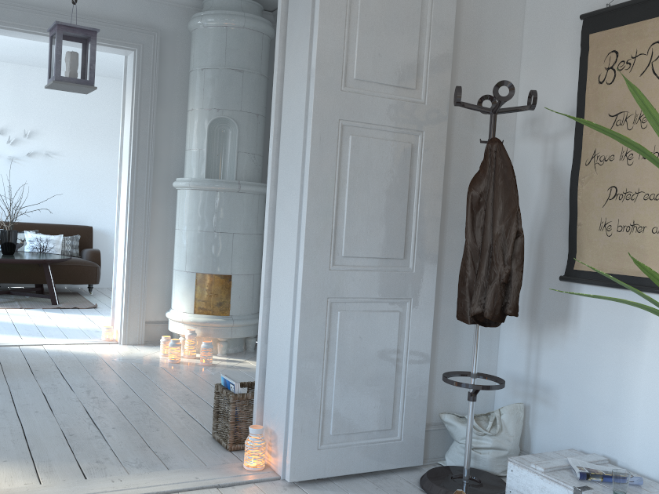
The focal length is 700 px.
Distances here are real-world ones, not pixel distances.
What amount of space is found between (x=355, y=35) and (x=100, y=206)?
23.4 ft

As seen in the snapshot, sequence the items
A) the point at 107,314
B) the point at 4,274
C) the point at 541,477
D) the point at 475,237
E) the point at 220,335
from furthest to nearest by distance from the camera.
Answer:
1. the point at 4,274
2. the point at 107,314
3. the point at 220,335
4. the point at 475,237
5. the point at 541,477

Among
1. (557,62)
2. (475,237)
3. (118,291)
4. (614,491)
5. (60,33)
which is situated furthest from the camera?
(118,291)

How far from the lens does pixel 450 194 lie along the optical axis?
3.19m

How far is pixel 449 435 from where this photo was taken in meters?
3.26

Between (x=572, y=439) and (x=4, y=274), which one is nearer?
(x=572, y=439)

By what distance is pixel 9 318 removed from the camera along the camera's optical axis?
249 inches

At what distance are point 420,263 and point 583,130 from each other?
34.5 inches

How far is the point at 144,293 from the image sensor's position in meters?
5.52

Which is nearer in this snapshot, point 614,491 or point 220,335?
point 614,491

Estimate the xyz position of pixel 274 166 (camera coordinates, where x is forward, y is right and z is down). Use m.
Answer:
(3.05, -0.24, -0.35)

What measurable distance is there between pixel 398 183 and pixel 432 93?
42 centimetres

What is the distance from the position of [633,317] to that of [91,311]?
5682 millimetres

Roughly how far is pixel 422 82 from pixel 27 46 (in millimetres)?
6159

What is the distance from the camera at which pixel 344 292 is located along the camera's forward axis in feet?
9.35

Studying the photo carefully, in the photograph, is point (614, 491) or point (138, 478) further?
point (138, 478)

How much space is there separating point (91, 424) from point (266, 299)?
1.16 metres

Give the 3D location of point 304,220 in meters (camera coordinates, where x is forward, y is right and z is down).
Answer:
(2.75, -0.10, -0.10)

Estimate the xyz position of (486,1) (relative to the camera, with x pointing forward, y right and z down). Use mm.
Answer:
(3226, 718, -1121)

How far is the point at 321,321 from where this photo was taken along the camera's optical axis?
2.80m

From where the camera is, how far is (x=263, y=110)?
5470 mm

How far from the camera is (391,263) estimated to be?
2.96 meters

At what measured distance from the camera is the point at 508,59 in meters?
3.31
